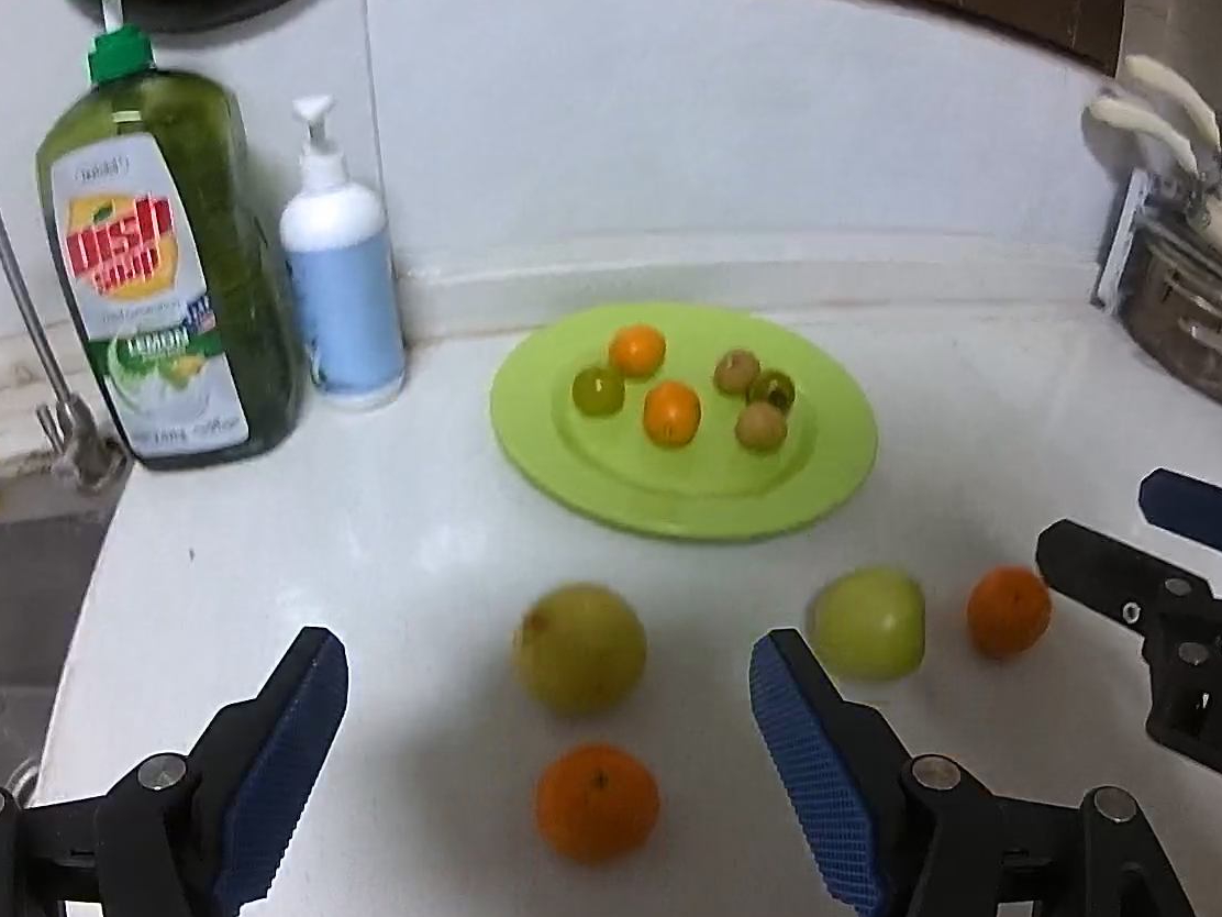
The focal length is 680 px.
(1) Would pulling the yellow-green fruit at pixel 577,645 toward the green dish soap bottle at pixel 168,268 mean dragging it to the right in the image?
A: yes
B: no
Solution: B: no
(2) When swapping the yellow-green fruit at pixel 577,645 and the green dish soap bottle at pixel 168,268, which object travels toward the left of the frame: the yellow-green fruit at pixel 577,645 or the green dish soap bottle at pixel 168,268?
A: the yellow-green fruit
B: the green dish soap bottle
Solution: A: the yellow-green fruit
